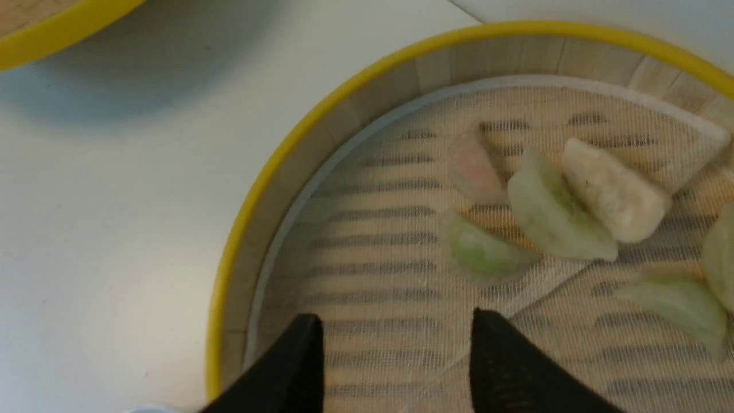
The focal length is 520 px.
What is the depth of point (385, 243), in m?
0.249
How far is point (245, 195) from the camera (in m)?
0.314
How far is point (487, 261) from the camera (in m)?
0.235
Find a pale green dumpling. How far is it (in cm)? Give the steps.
Position in the image: (493, 261)
Edges: (442, 235), (520, 275)
Apparent size = √((520 - 442)² + (275 - 235)²) = 88 px
Real size ≈ 3.9 cm
Distance from the camera = focal length × real size / apparent size = 520 × 3.9 / 88 = 23.0 cm
